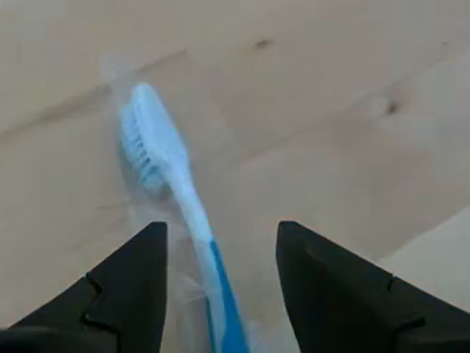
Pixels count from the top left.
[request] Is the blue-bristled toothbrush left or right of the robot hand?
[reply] Left
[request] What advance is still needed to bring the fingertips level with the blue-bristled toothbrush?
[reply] 23mm
